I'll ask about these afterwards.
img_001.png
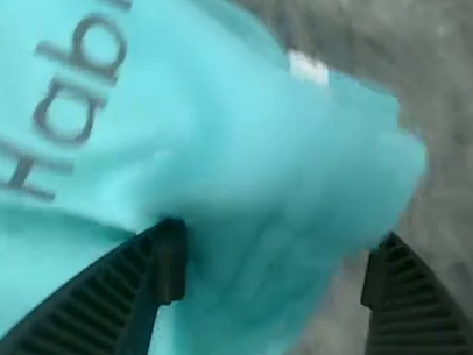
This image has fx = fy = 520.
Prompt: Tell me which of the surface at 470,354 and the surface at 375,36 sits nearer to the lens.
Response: The surface at 470,354 sits closer.

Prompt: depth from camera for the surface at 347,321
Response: 15.2 cm from the camera.

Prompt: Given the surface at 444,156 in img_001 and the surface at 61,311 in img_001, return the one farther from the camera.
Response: It would be the surface at 444,156 in img_001.

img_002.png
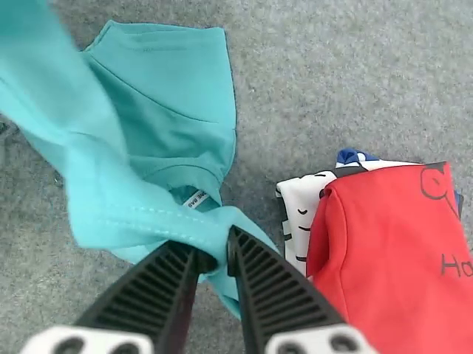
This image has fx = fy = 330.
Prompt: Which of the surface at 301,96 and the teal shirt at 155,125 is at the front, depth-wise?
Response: Going with the teal shirt at 155,125.

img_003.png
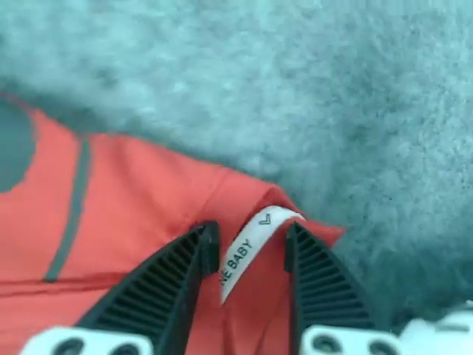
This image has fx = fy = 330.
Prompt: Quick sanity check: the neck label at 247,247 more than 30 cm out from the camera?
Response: no

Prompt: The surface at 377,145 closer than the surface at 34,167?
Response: no

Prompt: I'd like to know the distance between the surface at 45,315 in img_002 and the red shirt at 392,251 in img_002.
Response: Somewhere around 26.9 cm.

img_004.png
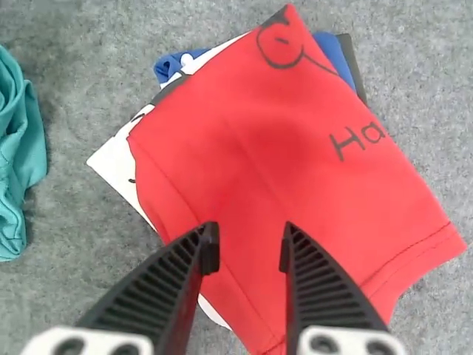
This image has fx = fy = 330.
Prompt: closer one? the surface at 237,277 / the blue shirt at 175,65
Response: The surface at 237,277 sits closer.

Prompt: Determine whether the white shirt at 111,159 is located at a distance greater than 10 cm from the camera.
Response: yes

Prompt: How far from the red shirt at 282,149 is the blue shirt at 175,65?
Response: ~8.6 cm

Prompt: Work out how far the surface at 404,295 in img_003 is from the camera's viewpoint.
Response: Its depth is about 16.0 cm.

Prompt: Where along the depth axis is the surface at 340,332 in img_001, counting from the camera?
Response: Its depth is about 15.2 cm.

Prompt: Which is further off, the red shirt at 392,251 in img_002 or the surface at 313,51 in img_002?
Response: the surface at 313,51 in img_002

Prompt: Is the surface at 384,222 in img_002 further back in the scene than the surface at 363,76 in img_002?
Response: no

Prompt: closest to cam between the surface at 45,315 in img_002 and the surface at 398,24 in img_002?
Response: The surface at 45,315 in img_002, by the look of it.

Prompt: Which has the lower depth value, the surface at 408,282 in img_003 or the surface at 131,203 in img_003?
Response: The surface at 131,203 in img_003 is nearer.

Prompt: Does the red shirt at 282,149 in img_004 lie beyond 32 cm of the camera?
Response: no

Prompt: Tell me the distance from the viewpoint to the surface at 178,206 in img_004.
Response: Close to 15.6 cm.

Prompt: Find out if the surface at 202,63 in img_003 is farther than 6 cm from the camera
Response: yes

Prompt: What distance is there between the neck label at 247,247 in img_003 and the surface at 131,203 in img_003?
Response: It comes to 4.9 cm.

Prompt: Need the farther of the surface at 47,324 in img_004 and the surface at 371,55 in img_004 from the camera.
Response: The surface at 371,55 in img_004 sits farther back.

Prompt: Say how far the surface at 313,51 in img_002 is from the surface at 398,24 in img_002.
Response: Approximately 11.9 cm.

